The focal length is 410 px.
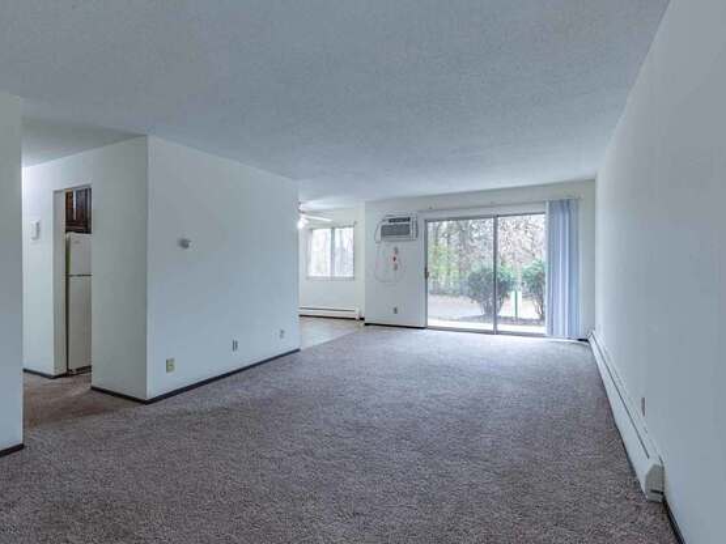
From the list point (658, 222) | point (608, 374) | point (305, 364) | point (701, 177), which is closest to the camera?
point (701, 177)

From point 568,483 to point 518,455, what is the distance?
0.34 metres

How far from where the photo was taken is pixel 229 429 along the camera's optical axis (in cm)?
282

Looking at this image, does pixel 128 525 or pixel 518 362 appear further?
pixel 518 362

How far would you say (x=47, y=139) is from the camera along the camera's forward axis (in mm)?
3353

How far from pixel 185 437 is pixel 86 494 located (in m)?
0.72

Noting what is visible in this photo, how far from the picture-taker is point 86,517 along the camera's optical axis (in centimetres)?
182

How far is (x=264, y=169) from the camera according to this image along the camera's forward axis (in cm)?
469

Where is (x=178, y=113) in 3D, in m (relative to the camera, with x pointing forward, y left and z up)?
(2.91, 1.35, 1.16)

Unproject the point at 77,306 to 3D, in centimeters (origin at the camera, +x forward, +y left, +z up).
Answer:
(420, 306, -37)

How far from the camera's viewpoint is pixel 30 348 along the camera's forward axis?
13.7ft

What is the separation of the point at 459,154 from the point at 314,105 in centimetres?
196

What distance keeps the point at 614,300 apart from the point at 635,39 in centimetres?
233

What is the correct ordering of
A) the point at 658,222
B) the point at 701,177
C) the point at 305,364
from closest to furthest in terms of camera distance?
1. the point at 701,177
2. the point at 658,222
3. the point at 305,364

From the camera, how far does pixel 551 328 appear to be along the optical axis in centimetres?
608

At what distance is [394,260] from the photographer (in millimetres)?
7342

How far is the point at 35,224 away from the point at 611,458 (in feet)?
17.7

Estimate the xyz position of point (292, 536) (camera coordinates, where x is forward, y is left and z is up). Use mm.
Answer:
(1728, 305, -1135)

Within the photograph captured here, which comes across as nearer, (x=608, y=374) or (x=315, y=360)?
(x=608, y=374)

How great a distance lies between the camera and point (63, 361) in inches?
160

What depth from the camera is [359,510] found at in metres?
1.93

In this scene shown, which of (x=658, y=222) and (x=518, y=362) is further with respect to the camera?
(x=518, y=362)

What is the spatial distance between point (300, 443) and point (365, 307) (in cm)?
502
